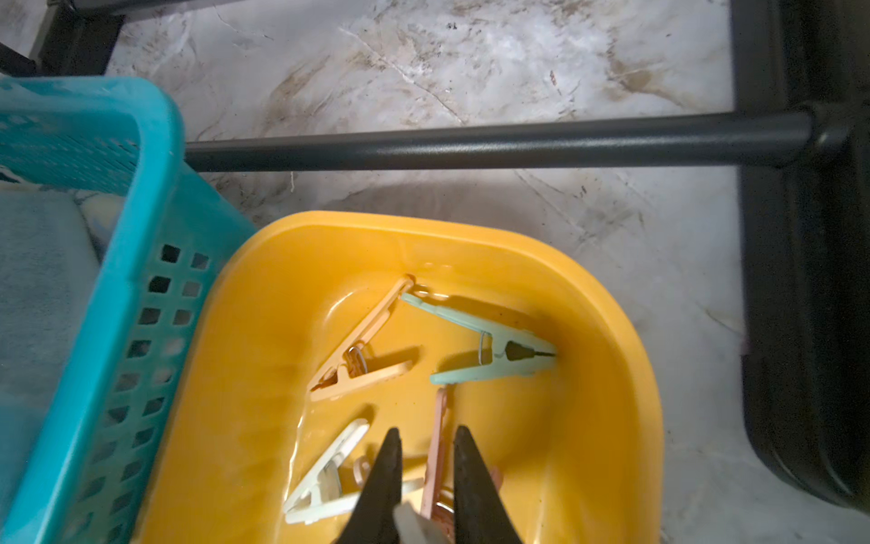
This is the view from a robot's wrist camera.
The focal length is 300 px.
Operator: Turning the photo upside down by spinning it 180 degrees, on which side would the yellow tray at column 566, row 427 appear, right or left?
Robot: Left
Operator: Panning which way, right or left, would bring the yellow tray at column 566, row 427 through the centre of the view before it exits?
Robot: Right
